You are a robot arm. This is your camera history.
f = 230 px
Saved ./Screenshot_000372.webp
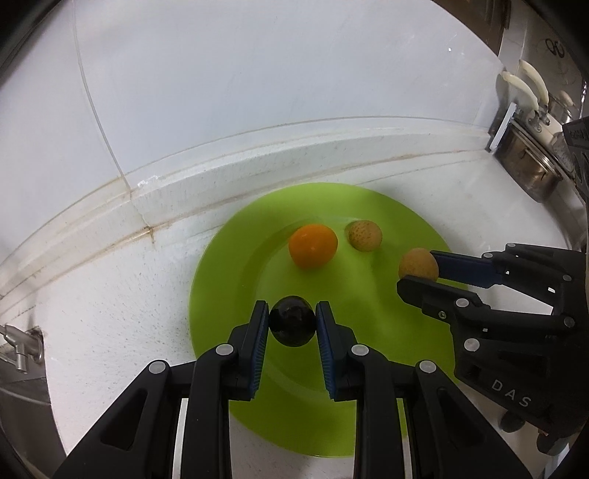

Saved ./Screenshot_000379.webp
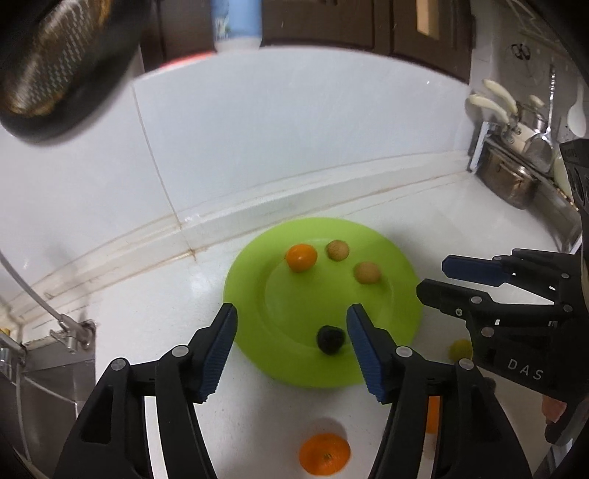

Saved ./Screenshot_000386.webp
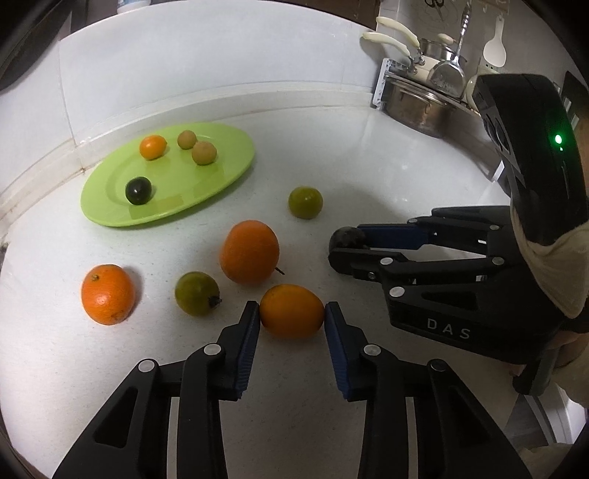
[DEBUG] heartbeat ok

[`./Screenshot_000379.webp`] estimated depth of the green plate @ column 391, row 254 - 26.6 cm
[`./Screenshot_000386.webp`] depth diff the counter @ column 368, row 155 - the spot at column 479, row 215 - 18.9 cm
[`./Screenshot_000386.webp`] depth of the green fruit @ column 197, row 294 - 11.7 cm
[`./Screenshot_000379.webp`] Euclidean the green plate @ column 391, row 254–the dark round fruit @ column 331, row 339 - 13.9 cm
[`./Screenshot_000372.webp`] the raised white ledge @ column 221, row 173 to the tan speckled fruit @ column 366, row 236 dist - 13.8 cm
